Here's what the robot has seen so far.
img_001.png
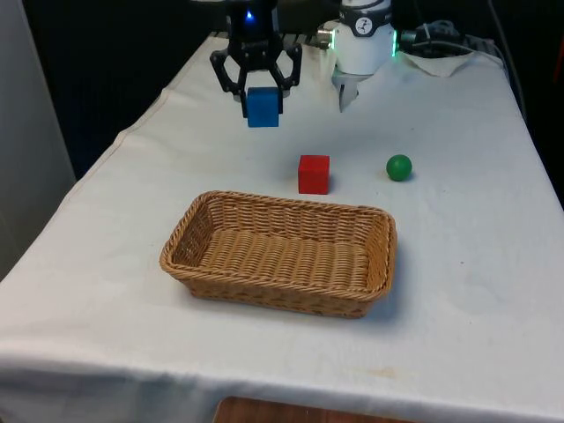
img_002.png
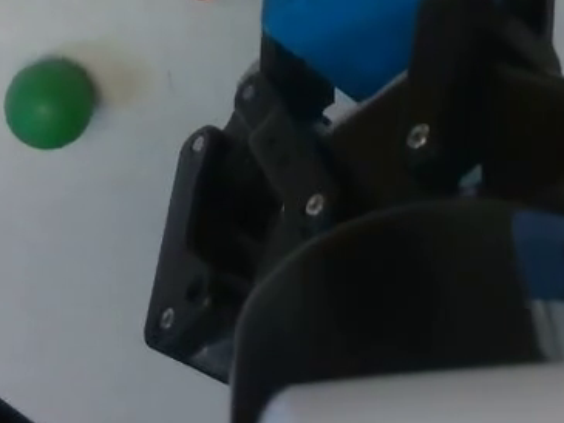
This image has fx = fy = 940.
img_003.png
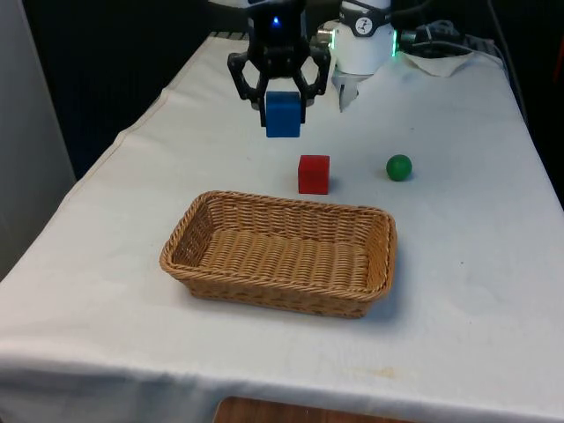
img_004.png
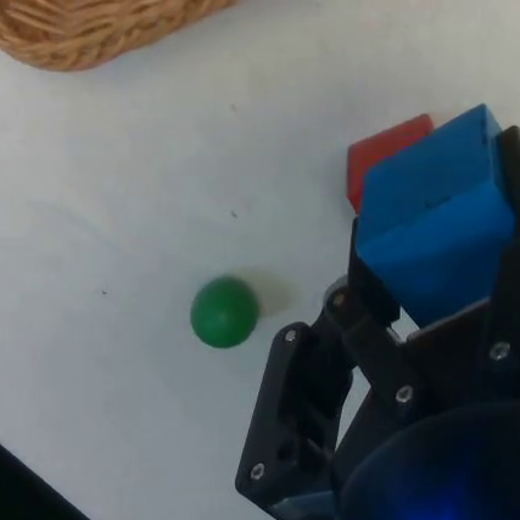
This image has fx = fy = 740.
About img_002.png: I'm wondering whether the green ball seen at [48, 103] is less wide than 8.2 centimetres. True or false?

True.

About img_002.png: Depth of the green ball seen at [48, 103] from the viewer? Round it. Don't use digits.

Forty-four centimetres.

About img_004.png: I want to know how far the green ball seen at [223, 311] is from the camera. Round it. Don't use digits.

Forty-six centimetres.

